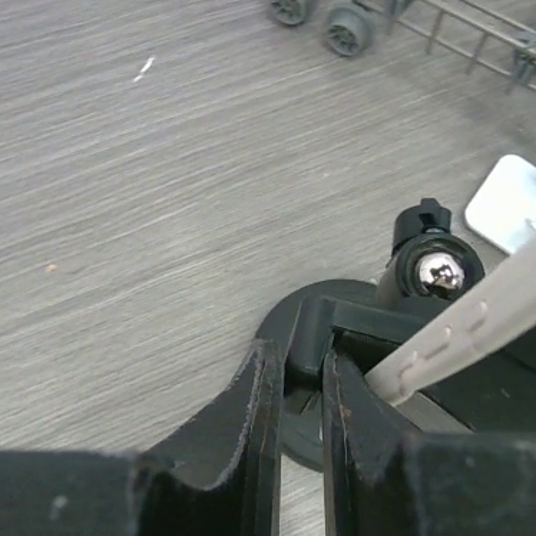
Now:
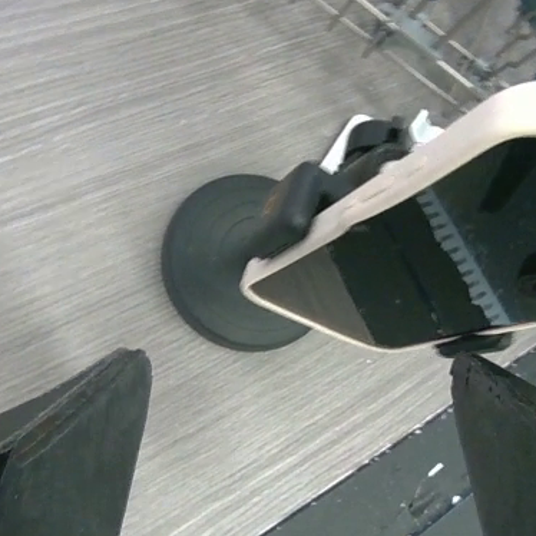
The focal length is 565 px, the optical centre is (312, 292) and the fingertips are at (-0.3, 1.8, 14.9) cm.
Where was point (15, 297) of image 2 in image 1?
[167, 338]
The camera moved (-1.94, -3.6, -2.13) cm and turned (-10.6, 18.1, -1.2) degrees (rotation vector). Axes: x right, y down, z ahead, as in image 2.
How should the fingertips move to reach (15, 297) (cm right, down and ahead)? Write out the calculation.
In image 1: (167, 338)
Lens distortion: small
With the camera's turn undone = (167, 338) rotated by (10.6, -18.1, 1.2) degrees = (-49, 226)
Shift in y = 226 - 297 = -71 px
Pixels from centre = 226 - 292 = -66 px
Depth = (focal length · move down - pixels from centre · move ahead) / shift = (565 · (-3.6) - (-66) · (-2.13)) / (-71) = (-2034 - 140.58) / (-71) = -2174.58 / (-71) = 30.6 cm
Right of the camera ≈ -16.3 cm
Down from the camera ≈ 0.3 cm
From the fingertips = (right, down, depth) - fingertips = (-16.3, 0.3, 30.6) - (-0.3, 1.8, 14.9) = (-16.0, -1.5, 15.7) cm
Would closing now pinch that exact spot? no
